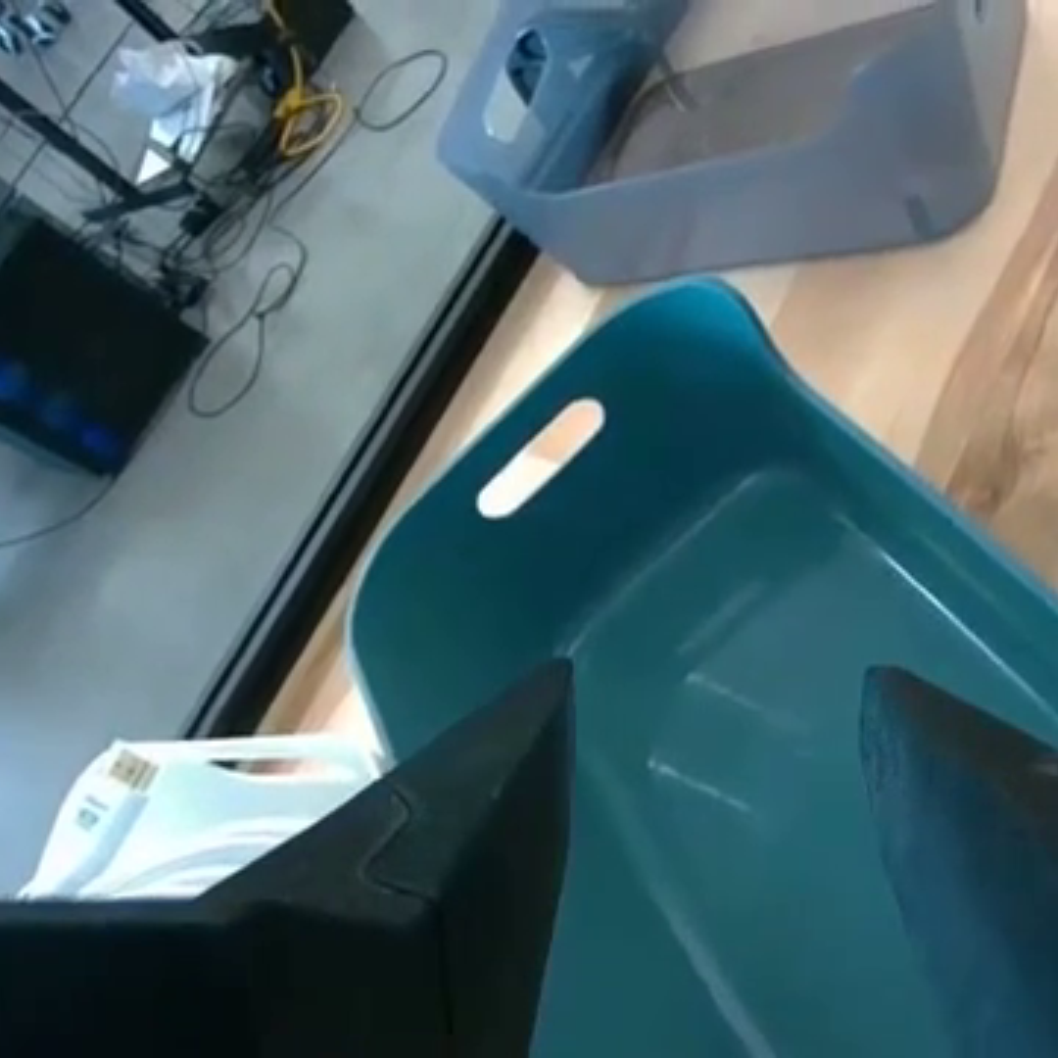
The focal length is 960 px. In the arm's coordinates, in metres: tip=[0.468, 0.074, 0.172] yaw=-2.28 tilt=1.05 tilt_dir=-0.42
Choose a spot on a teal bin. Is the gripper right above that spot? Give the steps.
Teal bin: at (800, 677)
Where the gripper would land: (978, 970)
Error right in the picture ≈ -0.033 m
Error up in the picture ≈ 0.081 m
Picture right, in the arm's axes = (cos(yaw), sin(yaw)) = (cos(-2.28), sin(-2.28)) = (-0.651, -0.759)
Picture up, in the arm's axes = (-sin(yaw), cos(yaw)) = (0.759, -0.651)
Move = error right · picture right + error up · picture up = -0.033 · (-0.651, -0.759) + 0.081 · (0.759, -0.651) = (0.083, -0.028) m
Goal = tip + move = (0.468, 0.074) + (0.083, -0.028) = (0.551, 0.046) m
Length of the move = √(0.083² + (-0.028)²) = 0.088 m
Lined up (within 0.02 m)? 0.088 ≥ 0.02, so no
